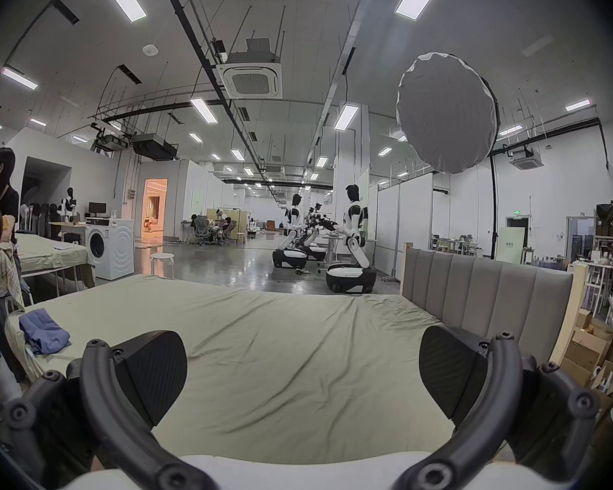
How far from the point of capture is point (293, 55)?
3933 millimetres

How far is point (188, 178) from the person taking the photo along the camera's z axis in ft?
22.254

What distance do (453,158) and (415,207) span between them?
6.695 feet

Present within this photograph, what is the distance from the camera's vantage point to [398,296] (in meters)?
1.339

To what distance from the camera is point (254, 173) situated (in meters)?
8.937

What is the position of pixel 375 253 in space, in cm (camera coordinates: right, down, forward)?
(158.9, 21.5, 468.1)

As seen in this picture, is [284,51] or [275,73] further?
[284,51]

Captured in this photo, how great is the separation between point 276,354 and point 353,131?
7.360 meters

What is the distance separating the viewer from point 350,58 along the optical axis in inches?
150.72

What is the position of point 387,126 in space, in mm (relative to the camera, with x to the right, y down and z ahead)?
(3325, -4688, 7102)

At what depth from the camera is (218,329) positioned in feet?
2.455

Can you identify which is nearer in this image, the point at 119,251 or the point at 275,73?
the point at 119,251

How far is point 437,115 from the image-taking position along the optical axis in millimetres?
1015

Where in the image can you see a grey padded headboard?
[489, 285]

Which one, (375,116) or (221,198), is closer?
(375,116)

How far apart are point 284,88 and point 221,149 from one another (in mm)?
4155

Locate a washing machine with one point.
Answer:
[111,249]

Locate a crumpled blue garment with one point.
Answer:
(43, 336)

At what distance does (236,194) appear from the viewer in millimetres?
8447

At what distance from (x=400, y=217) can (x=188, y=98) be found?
24.448ft
